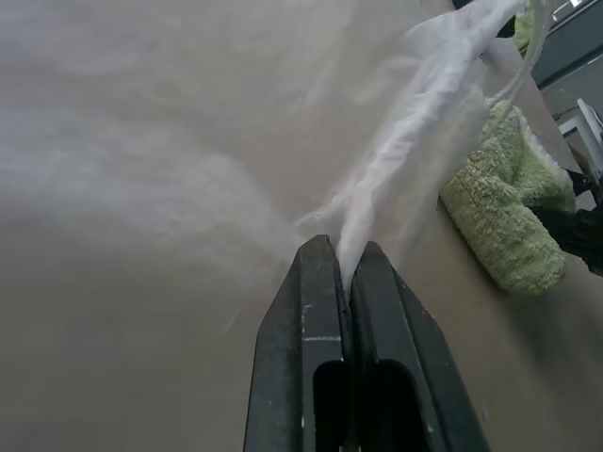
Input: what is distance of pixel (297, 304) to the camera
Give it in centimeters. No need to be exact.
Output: 7 centimeters.
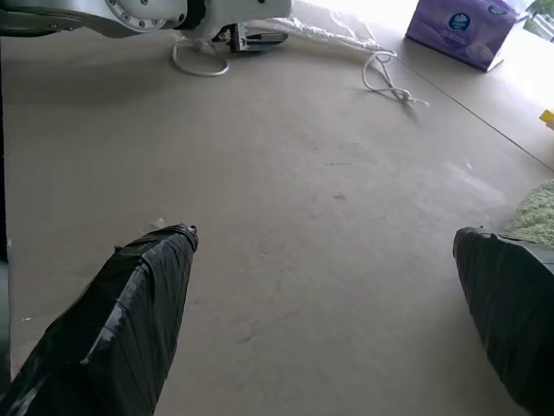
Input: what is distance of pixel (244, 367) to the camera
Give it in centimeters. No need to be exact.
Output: 16 centimeters.
